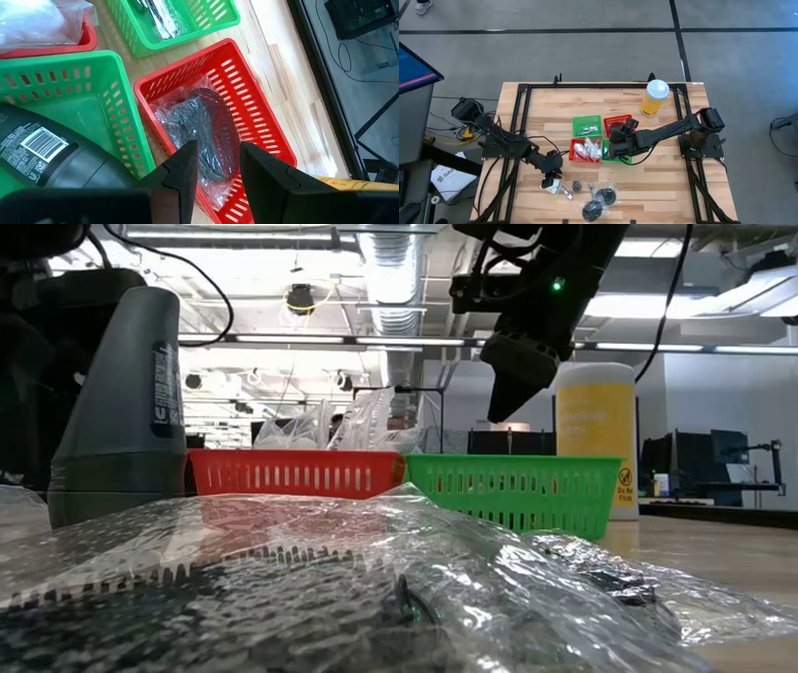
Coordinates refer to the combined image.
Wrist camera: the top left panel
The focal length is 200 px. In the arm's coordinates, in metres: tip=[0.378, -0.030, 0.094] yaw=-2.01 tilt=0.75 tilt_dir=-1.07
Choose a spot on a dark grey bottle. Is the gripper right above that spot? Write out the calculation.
Dark grey bottle: pixel (51, 162)
Spot straight below the gripper: (158, 152)
Offset right in the image ~ -0.082 m
Offset up in the image ~ -0.009 m
Image right, in the arm's axes = (cos(yaw), sin(yaw)) = (cos(-2.01), sin(-2.01)) = (-0.425, -0.905)
Image up, in the arm's axes = (-sin(yaw), cos(yaw)) = (0.905, -0.425)
Move = offset right * image right + offset up * image up = -0.082 * (-0.425, -0.905) + (-0.009) * (0.905, -0.425) = (0.027, 0.078) m
Target = tip + move = (0.378, -0.030) + (0.027, 0.078) = (0.405, 0.048) m
Length of the move = sqrt(0.027**2 + 0.078**2) = 0.083 m
Lined up (within 0.02 m)? 0.083 >= 0.02, so no
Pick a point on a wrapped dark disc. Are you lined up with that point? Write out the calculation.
Wrapped dark disc: pixel (202, 126)
Spot straight below the gripper: (158, 152)
Offset right in the image ~ 0.027 m
Offset up in the image ~ 0.023 m
Image right, in the arm's axes = (cos(yaw), sin(yaw)) = (cos(-2.01), sin(-2.01)) = (-0.425, -0.905)
Image up, in the arm's axes = (-sin(yaw), cos(yaw)) = (0.905, -0.425)
Move = offset right * image right + offset up * image up = 0.027 * (-0.425, -0.905) + 0.023 * (0.905, -0.425) = (0.009, -0.034) m
Target = tip + move = (0.378, -0.030) + (0.009, -0.034) = (0.387, -0.064) m
Length of the move = sqrt(0.009**2 + (-0.034)**2) = 0.035 m
Lined up (within 0.02 m)? 0.035 >= 0.02, so no
